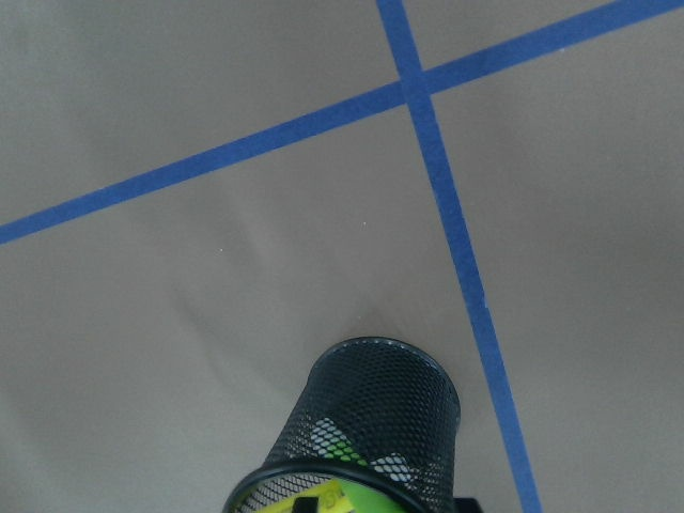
1. What's the distance between the surface at (x=528, y=384) and the surface at (x=384, y=58) (mm)?
approximately 165mm
2. Please report the distance between the lens and the surface at (x=384, y=58). I need it in mm.
approximately 207mm
3. For this image, determine the depth of the surface at (x=528, y=384). I need it in mm.
approximately 237mm
